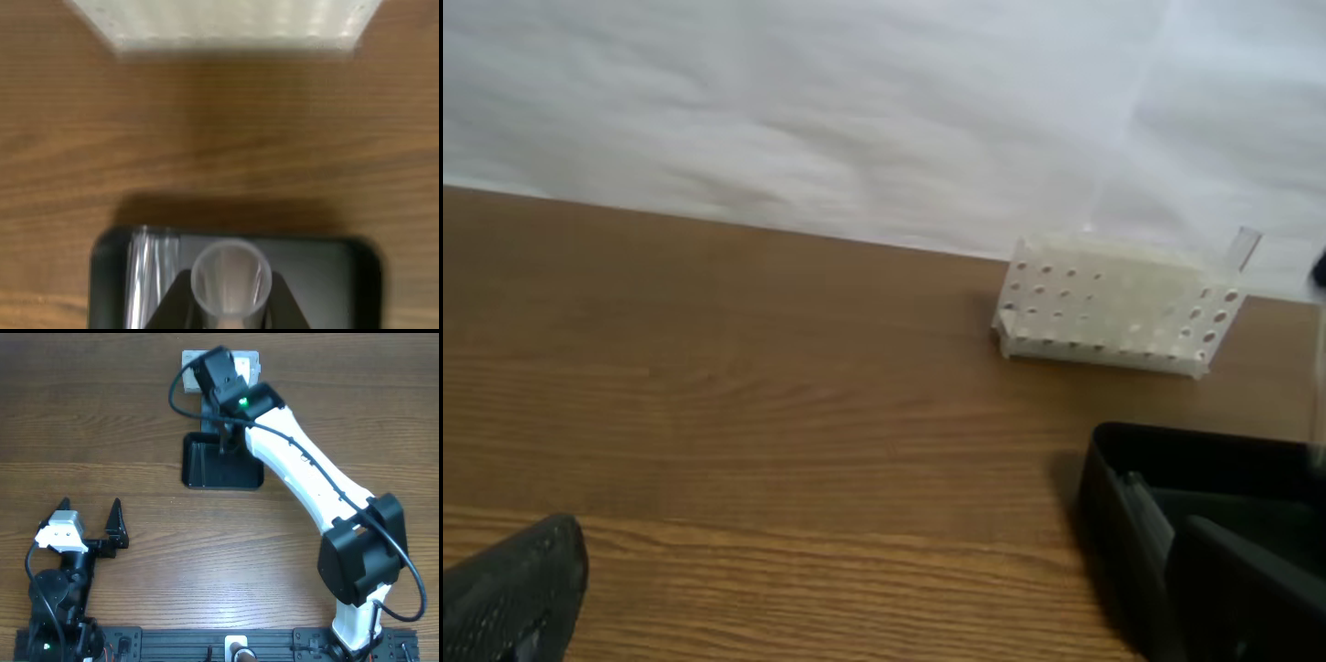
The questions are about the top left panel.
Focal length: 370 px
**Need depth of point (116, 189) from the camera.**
28.2 centimetres

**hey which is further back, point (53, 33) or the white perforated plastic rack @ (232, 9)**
point (53, 33)

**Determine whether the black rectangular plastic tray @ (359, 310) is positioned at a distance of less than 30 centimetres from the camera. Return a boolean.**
true

